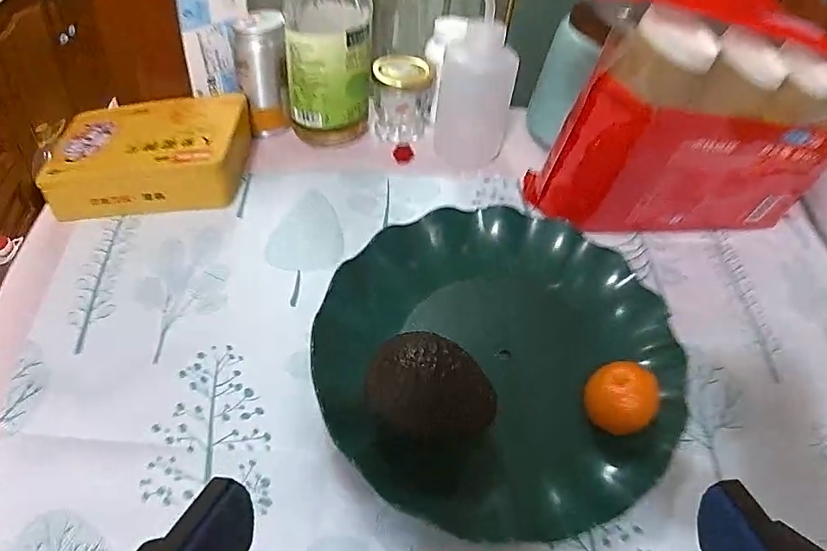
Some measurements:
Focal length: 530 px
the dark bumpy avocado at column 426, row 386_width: 6.7cm.
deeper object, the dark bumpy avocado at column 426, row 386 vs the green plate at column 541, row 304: The green plate.
